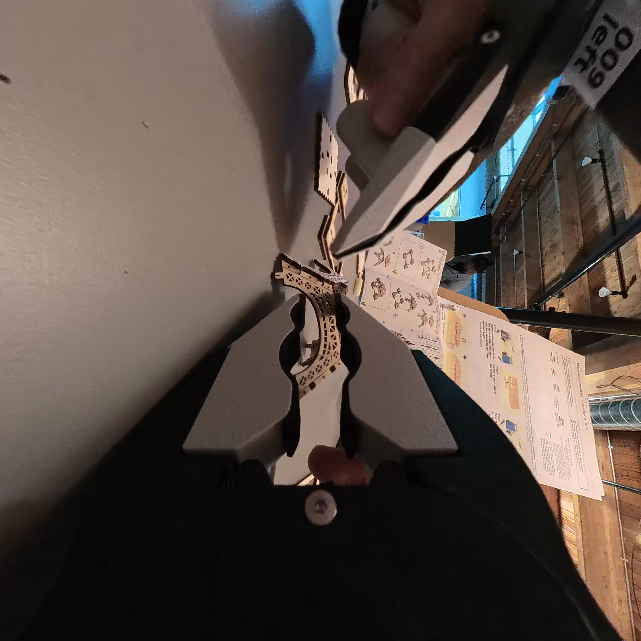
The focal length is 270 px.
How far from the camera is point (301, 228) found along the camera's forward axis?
0.166m

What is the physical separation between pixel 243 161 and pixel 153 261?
0.057m

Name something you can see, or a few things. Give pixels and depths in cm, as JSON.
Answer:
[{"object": "white tag", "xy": [603, 59], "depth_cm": 12.9}]

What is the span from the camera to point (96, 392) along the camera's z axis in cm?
6.0

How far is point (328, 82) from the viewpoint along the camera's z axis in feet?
0.613

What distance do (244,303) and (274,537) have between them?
84mm

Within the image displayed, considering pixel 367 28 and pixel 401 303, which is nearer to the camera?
pixel 367 28

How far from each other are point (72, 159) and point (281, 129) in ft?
0.339

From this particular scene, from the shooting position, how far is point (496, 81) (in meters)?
0.113

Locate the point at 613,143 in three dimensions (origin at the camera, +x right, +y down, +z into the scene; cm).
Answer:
(390.7, -236.6, 358.6)

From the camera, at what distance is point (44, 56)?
0.150 ft

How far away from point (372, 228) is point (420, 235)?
6.936 ft

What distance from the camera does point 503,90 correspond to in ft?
0.418

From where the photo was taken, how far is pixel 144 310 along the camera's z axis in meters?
0.069

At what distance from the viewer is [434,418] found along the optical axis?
0.070m

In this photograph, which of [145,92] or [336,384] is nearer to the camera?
[145,92]

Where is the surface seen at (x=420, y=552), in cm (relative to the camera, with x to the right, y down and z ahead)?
(1.7, 3.8, 4.4)

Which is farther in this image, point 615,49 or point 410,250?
point 410,250
